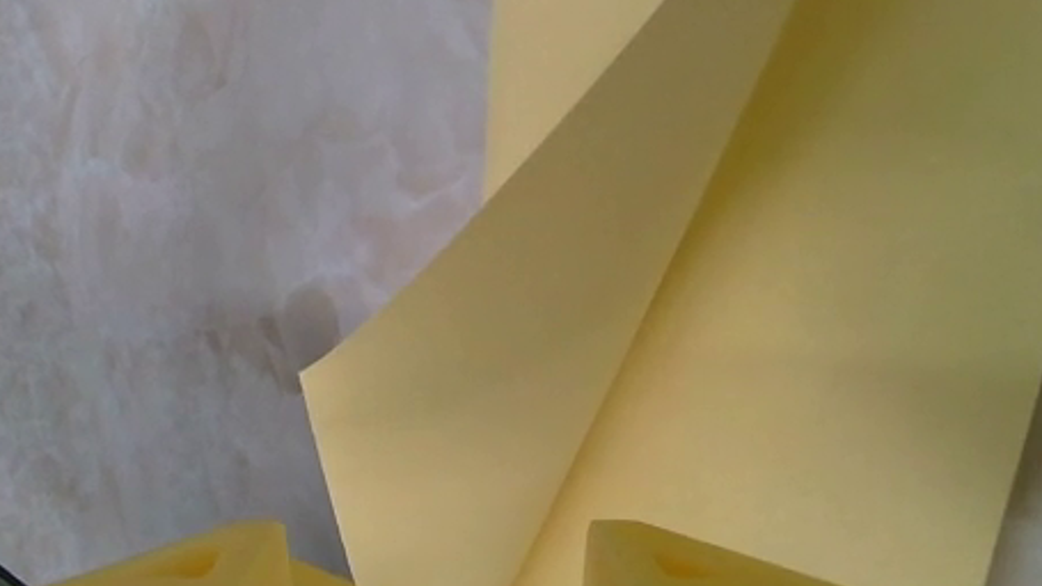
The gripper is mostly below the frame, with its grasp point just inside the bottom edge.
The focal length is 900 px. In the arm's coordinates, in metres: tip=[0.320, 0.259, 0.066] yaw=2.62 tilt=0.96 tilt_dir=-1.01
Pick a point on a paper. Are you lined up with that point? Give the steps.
Paper: pixel (811, 406)
Going straight down, the gripper lands at: (753, 451)
Error right in the picture ≈ 0.009 m
Error up in the picture ≈ 0.009 m
Picture right, in the arm's axes = (cos(yaw), sin(yaw)) = (cos(2.62), sin(2.62)) = (-0.867, 0.498)
Picture up, in the arm's axes = (-sin(yaw), cos(yaw)) = (-0.498, -0.867)
Move = error right × picture right + error up × picture up = 0.009 × (-0.867, 0.498) + 0.009 × (-0.498, -0.867) = (-0.012, -0.003) m
New position = tip + move = (0.320, 0.259) + (-0.012, -0.003) = (0.308, 0.256) m
Distance to move = √((-0.012)² + (-0.003)²) = 0.012 m
Lined up (within 0.02 m)? 0.012 < 0.02, so yes
